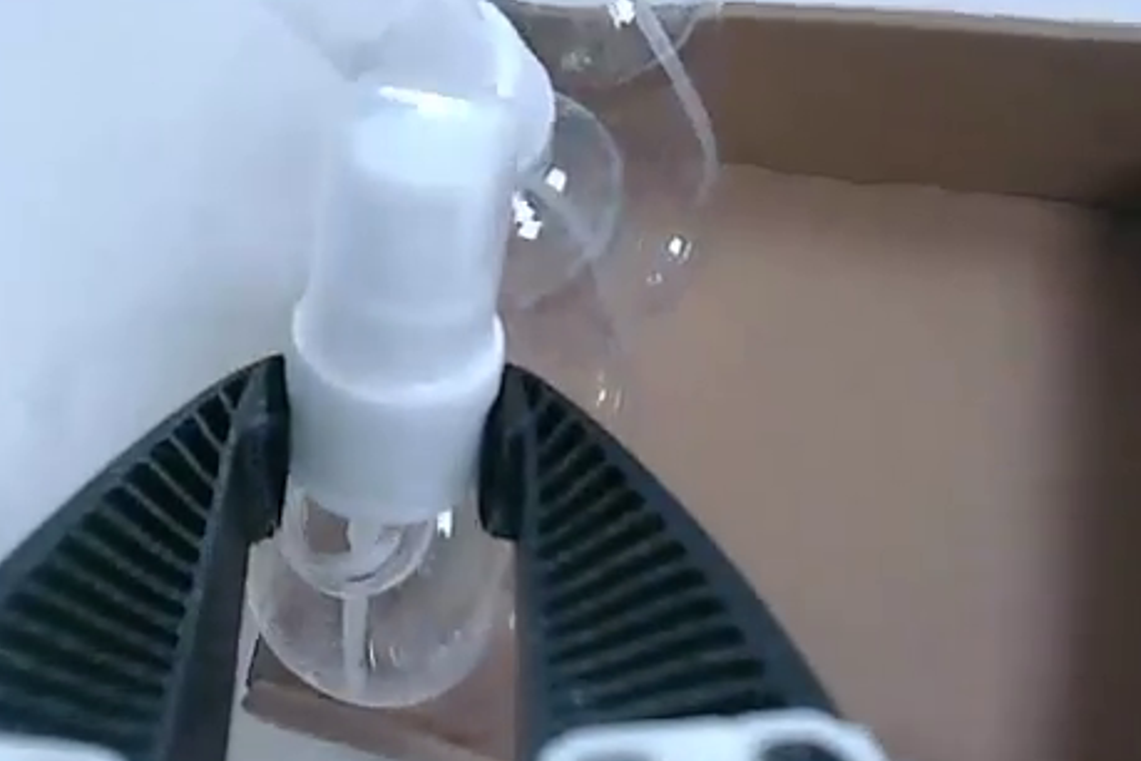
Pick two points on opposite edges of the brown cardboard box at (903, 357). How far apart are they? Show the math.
True size ~ 13.8 cm
Endpoints: (903, 16), (903, 759)
Size in pixels = 759 - 16 = 743 px
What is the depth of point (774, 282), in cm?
25.8
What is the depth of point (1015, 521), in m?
0.223
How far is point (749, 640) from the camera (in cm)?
9.2
